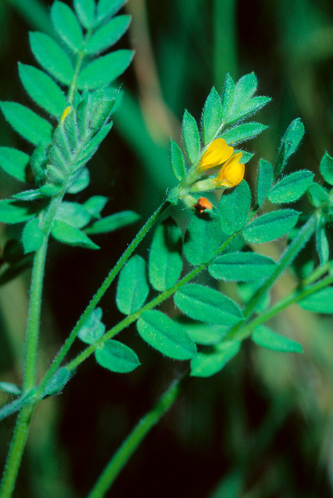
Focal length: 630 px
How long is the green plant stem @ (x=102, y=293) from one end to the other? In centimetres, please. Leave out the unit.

3.1

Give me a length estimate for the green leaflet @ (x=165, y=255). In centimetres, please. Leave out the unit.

1.1

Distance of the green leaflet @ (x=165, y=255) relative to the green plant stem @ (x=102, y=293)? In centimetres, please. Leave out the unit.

1.3

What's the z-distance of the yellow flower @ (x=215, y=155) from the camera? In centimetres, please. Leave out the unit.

8.3

